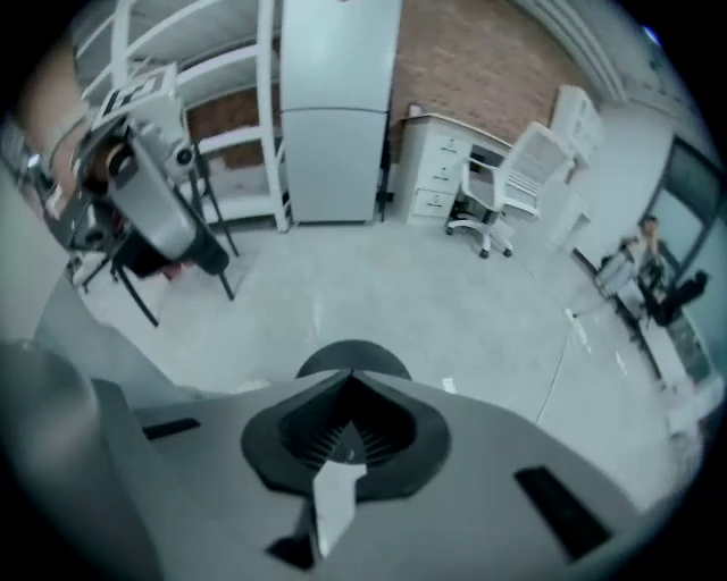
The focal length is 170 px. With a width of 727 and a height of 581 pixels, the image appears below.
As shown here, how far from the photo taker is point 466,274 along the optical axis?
825mm

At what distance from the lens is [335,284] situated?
727 millimetres

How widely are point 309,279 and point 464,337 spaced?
2.199 ft

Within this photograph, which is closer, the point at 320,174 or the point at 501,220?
the point at 320,174

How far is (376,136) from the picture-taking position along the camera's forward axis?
0.685 m

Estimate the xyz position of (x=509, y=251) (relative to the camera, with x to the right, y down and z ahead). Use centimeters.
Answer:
(108.5, -27.7, 96.2)

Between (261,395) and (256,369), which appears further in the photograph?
(256,369)

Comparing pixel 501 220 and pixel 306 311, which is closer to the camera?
pixel 306 311

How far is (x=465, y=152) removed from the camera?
76.7cm

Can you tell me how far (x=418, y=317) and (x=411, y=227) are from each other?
75.0cm

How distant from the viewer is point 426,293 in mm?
716

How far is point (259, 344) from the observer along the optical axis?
525mm

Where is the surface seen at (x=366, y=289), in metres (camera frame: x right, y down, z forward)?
(0.044, -0.003, 0.713)

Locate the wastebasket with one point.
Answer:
(351, 353)

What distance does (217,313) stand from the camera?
58.5 centimetres

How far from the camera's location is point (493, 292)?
743mm

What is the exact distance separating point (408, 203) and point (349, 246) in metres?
0.573

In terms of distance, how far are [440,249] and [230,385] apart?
118.7 centimetres
